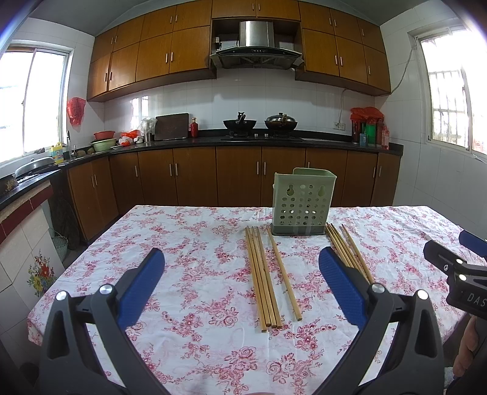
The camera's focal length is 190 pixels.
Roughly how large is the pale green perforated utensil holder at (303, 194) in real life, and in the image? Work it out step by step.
Actual span ~ 15.2 cm
Edges: (301, 235), (305, 168)
Span in the image = sqrt((305 - 301)**2 + (235 - 168)**2) = 67 px
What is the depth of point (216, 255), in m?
0.338
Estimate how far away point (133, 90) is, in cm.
163.8
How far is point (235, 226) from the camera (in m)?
0.444
